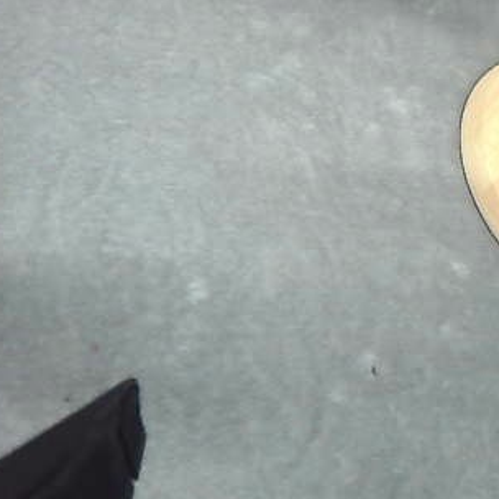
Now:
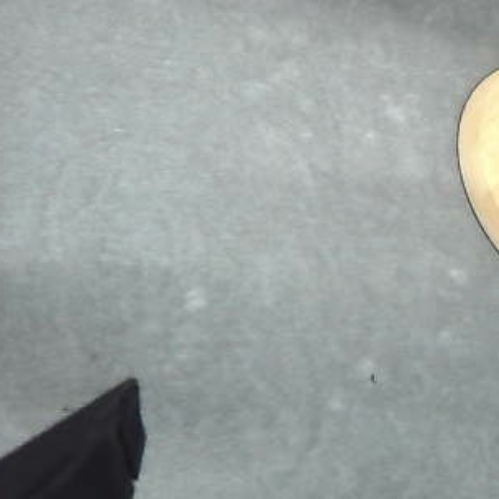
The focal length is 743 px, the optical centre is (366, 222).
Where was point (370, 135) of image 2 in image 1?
[372, 127]
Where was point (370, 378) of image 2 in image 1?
[371, 370]
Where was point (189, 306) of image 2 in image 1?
[190, 297]
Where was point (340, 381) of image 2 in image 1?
[341, 374]
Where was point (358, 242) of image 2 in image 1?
[360, 234]
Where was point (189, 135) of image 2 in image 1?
[191, 126]
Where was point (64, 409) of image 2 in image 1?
[66, 399]
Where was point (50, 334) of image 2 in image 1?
[51, 324]
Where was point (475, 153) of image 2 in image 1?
[477, 146]
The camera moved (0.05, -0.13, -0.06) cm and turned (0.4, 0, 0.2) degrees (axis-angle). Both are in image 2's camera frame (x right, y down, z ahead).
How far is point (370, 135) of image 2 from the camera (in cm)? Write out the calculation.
In image 1: (372, 127)
Lens distortion: small
Corrected for the turn = (372, 127) rotated by (-0.4, 0, -0.2) degrees = (372, 132)
Shift in y = 132 - 135 = -3 px, too small to triangulate
Depth ≈ 36.5 cm
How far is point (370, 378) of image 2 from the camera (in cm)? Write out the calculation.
In image 1: (371, 370)
Lens distortion: small
Corrected for the turn = (371, 370) rotated by (-0.4, 0, -0.2) degrees = (372, 375)
Shift in y = 375 - 378 = -3 px, too small to triangulate
Depth ≈ 31.2 cm
